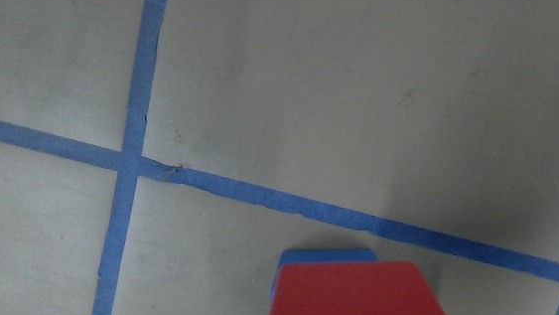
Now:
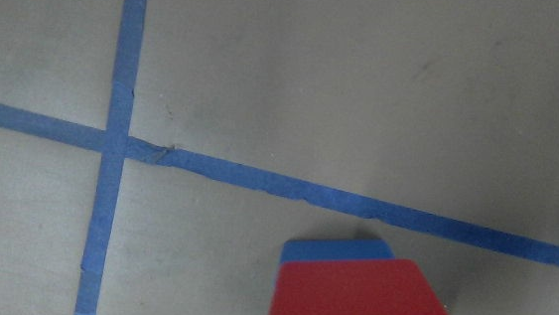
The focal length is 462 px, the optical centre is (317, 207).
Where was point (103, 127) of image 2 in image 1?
[119, 149]
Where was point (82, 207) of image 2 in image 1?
[100, 219]
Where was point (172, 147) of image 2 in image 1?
[180, 166]
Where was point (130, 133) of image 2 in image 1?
[143, 154]
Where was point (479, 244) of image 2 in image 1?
[458, 254]
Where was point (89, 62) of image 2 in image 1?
[107, 90]
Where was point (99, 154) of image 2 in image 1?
[115, 172]
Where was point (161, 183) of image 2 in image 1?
[170, 198]
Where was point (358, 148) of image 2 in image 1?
[348, 167]
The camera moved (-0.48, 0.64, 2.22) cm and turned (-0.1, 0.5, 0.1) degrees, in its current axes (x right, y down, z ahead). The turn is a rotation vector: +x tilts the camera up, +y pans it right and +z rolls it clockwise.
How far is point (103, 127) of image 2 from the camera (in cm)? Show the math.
In image 1: (119, 149)
Lens distortion: small
With the camera's turn undone = (119, 149) rotated by (0.1, -0.5, -0.1) degrees = (114, 148)
Shift in y = 148 − 127 = 21 px
Pixels from centre = 148 − 207 = -59 px
Depth = (focal length × move down − pixels from centre × move ahead) ÷ shift = (462 × 0.64 − (-59) × 2.22) ÷ 21 = (295.68 − (-130.98)) ÷ 21 = 426.66 ÷ 21 = 20.3 cm
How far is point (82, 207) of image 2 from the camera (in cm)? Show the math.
In image 1: (100, 219)
Lens distortion: small
With the camera's turn undone = (100, 219) rotated by (0.1, -0.5, -0.1) degrees = (95, 219)
Shift in x = 95 − 82 = 13 px
Pixels from centre = 95 − 317 = -222 px
Depth = (focal length × move right − pixels from centre × move ahead) ÷ shift = (462 × (-0.48) − (-222) × 2.22) ÷ 13 = (-221.76 − (-492.84)) ÷ 13 = 271.08 ÷ 13 = 20.9 cm
